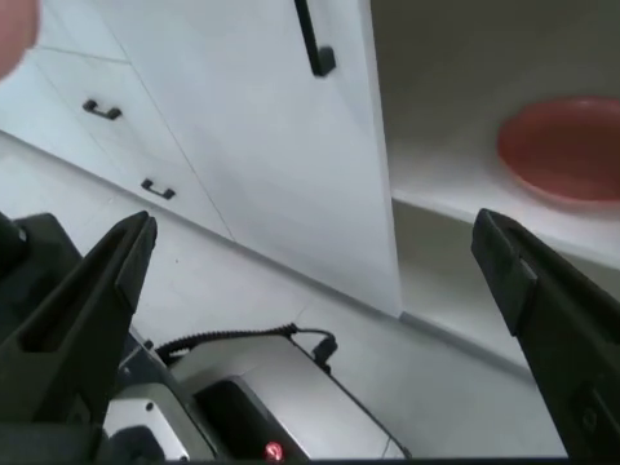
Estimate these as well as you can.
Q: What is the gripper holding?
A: Nothing.
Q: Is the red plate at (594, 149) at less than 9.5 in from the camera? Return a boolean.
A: False
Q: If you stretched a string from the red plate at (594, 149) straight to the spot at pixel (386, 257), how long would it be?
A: 9.7 in.
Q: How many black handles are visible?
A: There are three black handles.
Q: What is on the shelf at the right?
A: A red plate or shallow bowl.
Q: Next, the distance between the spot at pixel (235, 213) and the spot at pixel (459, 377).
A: 18.6 in.
